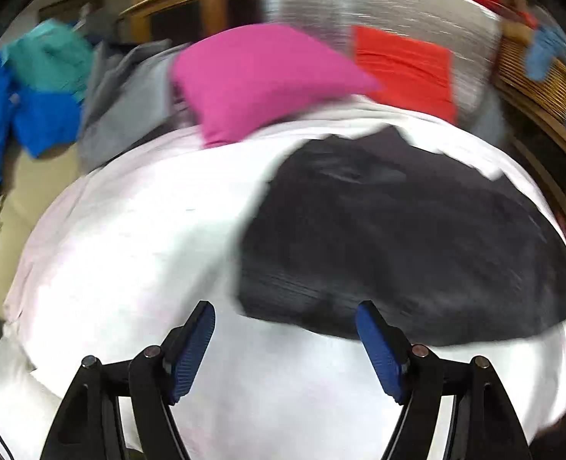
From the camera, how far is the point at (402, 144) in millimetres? 299 mm.
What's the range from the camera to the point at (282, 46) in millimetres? 406 mm.
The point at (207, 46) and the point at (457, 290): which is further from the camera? The point at (207, 46).
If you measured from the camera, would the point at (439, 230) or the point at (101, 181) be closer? The point at (439, 230).
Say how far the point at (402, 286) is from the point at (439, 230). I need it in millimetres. 76 mm.
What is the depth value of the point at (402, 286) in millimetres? 162 mm.
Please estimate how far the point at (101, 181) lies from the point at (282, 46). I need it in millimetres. 480 mm.
